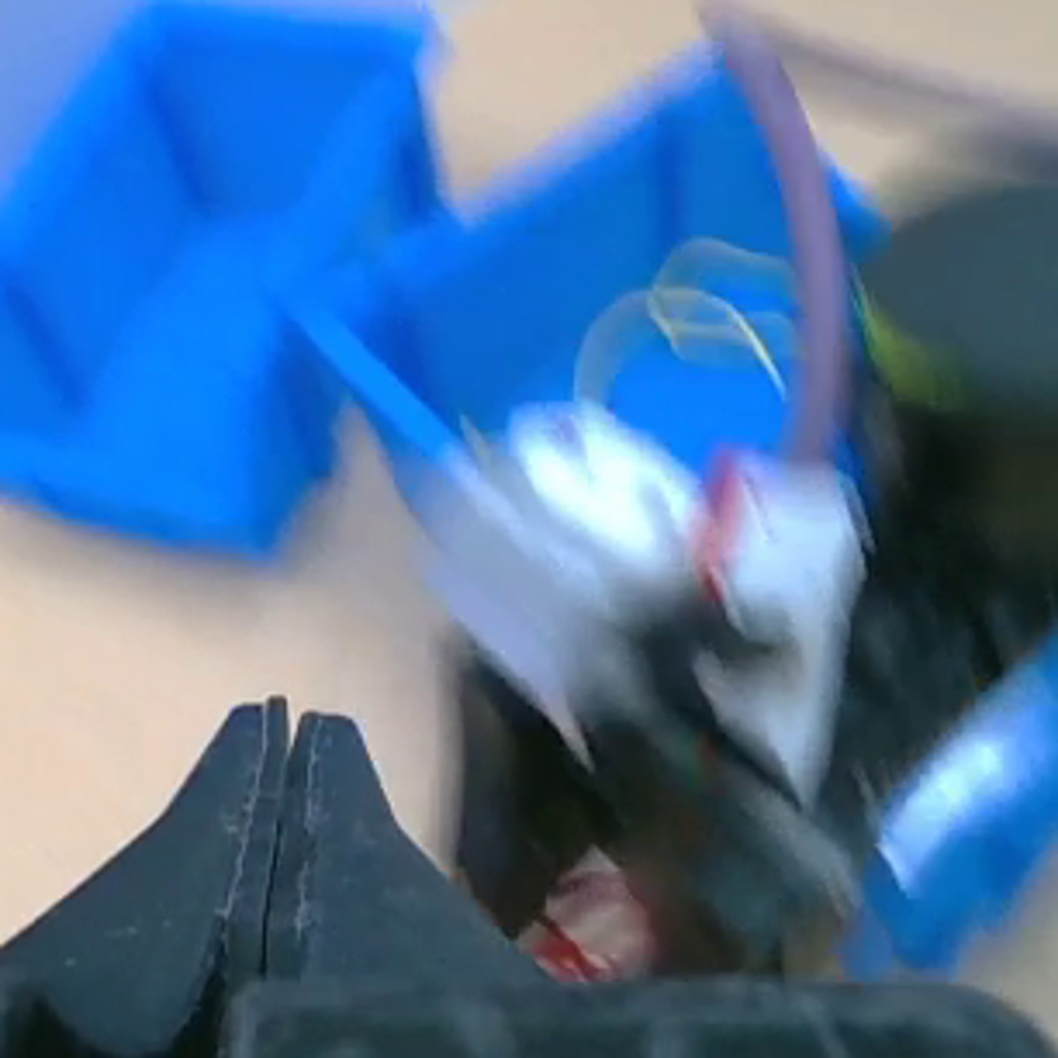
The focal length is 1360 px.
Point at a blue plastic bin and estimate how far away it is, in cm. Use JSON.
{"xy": [136, 392], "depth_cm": 66.1}
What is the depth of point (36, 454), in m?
0.58
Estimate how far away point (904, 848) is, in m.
0.35
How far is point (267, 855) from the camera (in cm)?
10.0
